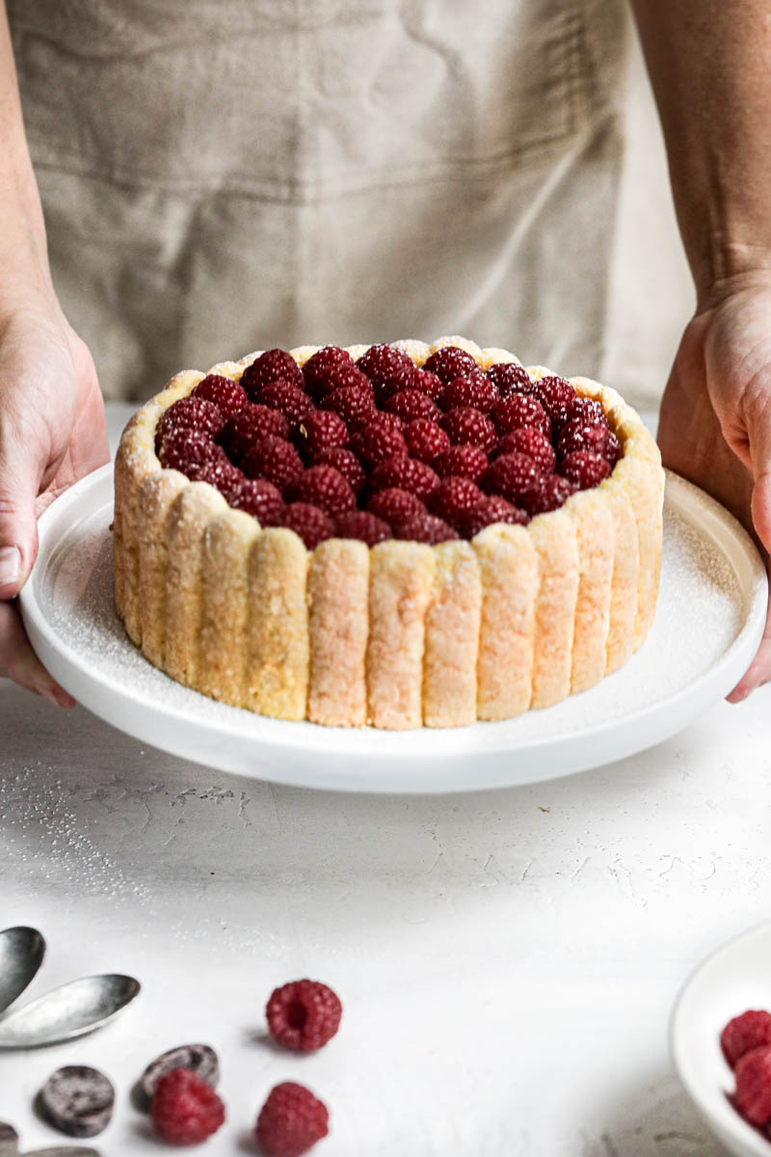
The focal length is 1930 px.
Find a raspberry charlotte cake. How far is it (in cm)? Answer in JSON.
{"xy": [387, 532], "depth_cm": 65.0}
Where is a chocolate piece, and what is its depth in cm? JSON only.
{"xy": [178, 1061], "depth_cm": 57.1}
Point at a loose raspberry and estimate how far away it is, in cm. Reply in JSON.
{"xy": [185, 1109], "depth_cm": 55.0}
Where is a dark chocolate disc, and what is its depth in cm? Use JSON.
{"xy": [77, 1100], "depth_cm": 55.8}
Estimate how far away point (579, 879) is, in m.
0.66
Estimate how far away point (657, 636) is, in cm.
71.0
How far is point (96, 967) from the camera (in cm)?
61.7
